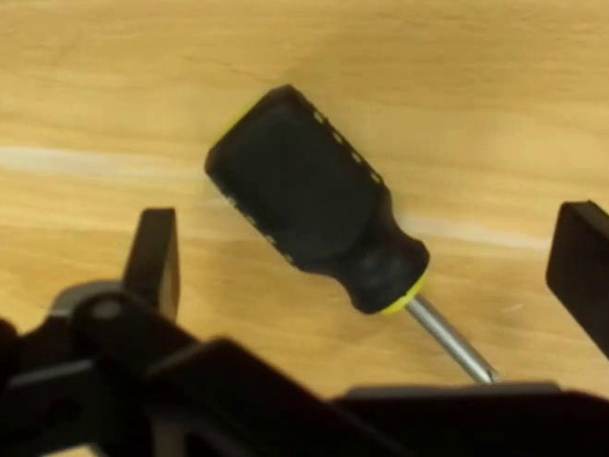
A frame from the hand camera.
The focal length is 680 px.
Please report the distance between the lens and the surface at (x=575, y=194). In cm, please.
20.1
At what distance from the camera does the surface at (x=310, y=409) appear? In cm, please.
8.1
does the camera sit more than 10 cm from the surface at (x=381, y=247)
Yep.
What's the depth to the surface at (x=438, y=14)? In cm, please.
19.1
